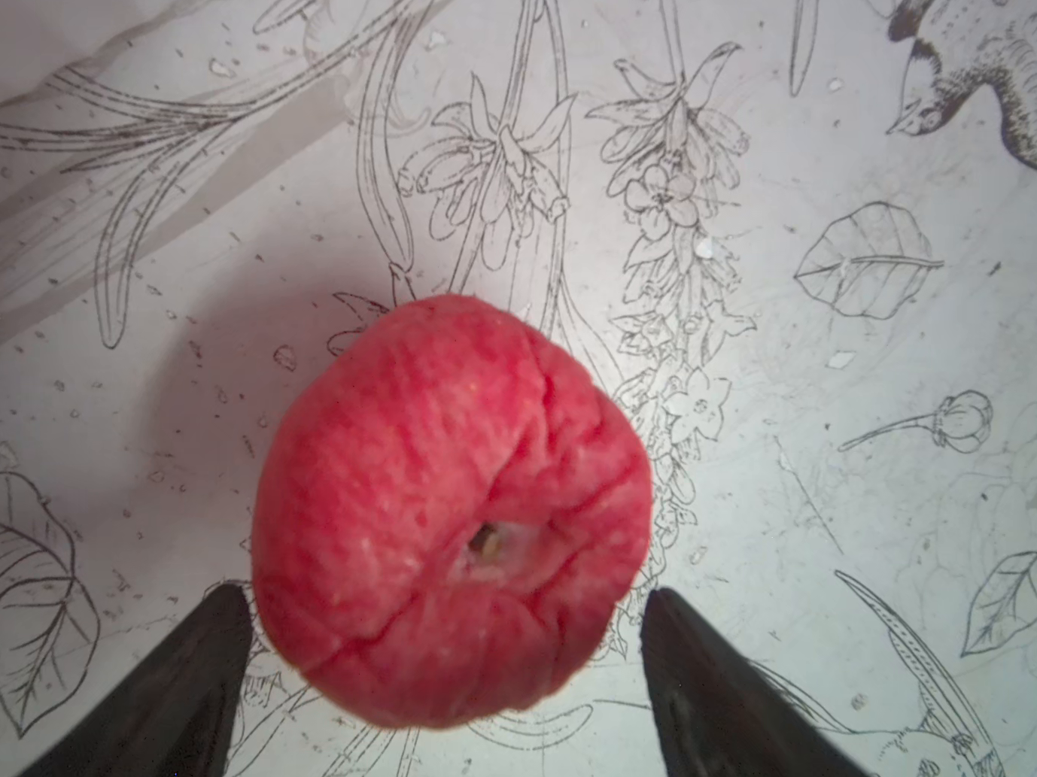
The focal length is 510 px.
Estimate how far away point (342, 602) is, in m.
0.073
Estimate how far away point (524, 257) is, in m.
0.139
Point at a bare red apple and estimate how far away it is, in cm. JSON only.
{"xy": [451, 513], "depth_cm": 7.5}
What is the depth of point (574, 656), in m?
0.083
